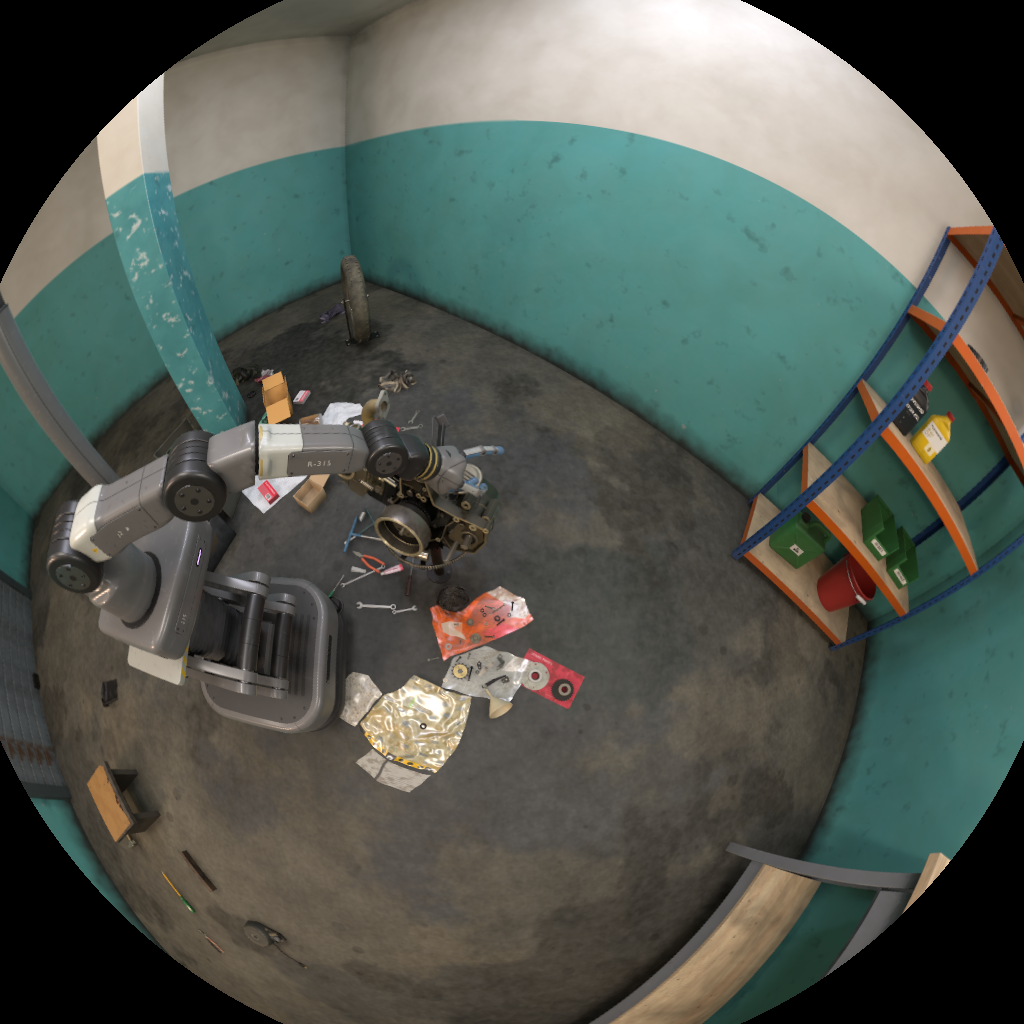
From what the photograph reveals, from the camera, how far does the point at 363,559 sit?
1.15 metres

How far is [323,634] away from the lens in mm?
782

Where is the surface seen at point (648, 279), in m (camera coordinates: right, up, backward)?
(0.633, 1.078, -1.220)

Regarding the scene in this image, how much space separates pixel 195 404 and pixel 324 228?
2.28m

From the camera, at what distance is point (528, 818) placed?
0.75 meters

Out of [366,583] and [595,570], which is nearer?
[366,583]

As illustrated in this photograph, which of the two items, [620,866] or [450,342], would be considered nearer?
[620,866]

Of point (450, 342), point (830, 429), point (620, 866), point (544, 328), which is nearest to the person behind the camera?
point (620, 866)

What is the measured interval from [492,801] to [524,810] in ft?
0.35

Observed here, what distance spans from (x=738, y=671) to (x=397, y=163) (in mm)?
3629

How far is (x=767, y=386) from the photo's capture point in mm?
1152

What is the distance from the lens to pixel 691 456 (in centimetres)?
168.0

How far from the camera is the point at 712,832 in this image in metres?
0.69

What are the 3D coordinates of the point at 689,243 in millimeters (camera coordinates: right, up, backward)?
(754, 1140, -973)

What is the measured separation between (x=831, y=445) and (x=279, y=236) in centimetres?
407.3

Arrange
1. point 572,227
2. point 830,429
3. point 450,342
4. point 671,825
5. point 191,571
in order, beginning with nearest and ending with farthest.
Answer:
point 191,571
point 671,825
point 830,429
point 572,227
point 450,342

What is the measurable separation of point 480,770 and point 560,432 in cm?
147.1

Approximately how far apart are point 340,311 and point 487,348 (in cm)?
133.0

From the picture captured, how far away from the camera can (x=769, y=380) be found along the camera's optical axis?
3.701 feet

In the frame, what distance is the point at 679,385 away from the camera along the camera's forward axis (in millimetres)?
1486

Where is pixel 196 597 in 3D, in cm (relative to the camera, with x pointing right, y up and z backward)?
(-54.7, -14.8, -39.1)

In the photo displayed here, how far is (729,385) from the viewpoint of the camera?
4.240 ft

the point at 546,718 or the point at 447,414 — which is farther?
the point at 447,414
